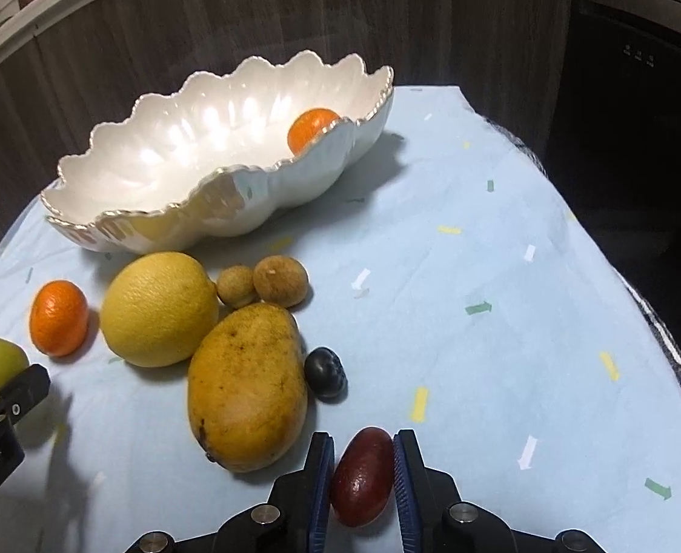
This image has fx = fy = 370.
Of point (336, 235) and the red fruit at (363, 479), nearest the camera position is the red fruit at (363, 479).
Of point (206, 158) and point (79, 221), nearest the camera position is point (79, 221).
Of point (493, 37) and point (651, 530), nearest the camera position is point (651, 530).
Of point (269, 277) and point (568, 108), nearest the camera position is point (269, 277).
